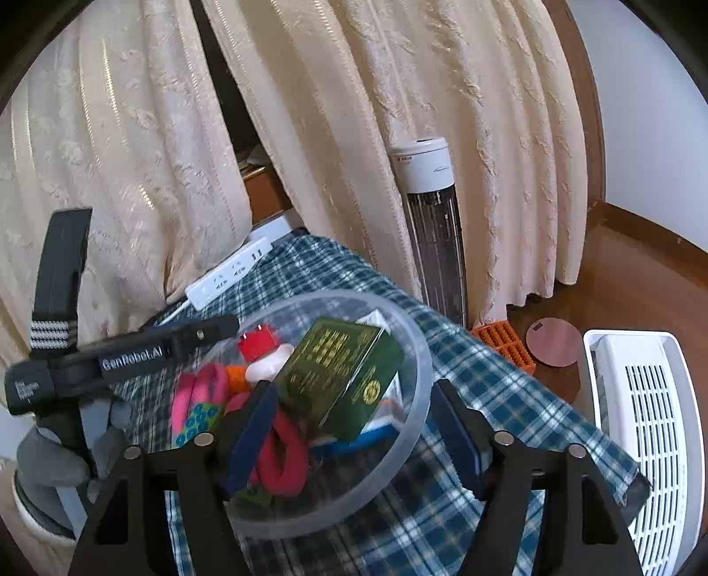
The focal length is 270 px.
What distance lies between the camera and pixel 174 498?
0.164 metres

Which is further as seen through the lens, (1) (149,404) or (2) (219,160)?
(2) (219,160)

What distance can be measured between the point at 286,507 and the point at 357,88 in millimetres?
526

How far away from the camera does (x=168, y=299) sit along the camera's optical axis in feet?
1.574

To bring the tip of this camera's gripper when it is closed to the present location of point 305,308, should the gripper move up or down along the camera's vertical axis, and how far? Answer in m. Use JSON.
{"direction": "up", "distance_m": 0.040}

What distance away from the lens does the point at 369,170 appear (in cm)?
43.2

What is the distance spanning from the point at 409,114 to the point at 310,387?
65.4 centimetres

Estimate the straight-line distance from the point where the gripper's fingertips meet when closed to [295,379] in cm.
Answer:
5.1

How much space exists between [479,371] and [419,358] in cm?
5.0

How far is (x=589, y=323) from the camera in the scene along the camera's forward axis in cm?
89.3

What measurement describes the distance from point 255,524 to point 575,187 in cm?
130.5

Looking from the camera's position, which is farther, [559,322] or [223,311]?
[559,322]

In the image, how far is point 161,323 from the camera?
1.555 ft

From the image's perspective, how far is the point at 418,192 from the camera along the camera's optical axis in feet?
1.604

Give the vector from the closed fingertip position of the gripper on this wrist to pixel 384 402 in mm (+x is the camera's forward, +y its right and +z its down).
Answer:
(24, 16, 16)

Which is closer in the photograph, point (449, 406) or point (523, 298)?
point (449, 406)

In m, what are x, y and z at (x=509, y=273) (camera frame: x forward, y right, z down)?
(0.914, 0.586, -0.148)

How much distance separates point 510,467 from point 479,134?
0.723 metres

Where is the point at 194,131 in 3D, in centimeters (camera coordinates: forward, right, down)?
(30.5, -25.4, -28.5)

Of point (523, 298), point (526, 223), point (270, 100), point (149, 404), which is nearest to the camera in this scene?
point (149, 404)

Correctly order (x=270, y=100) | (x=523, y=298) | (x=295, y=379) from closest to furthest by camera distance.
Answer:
(x=295, y=379) → (x=270, y=100) → (x=523, y=298)

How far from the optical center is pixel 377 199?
46.9cm

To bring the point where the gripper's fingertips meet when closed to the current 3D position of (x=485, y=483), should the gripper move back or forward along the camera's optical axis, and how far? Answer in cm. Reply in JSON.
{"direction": "back", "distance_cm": 6.9}

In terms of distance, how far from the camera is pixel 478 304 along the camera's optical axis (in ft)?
2.954

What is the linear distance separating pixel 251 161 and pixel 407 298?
0.479 m

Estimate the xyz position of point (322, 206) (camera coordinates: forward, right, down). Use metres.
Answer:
(0.551, -0.071, -0.225)

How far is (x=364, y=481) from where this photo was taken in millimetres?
119
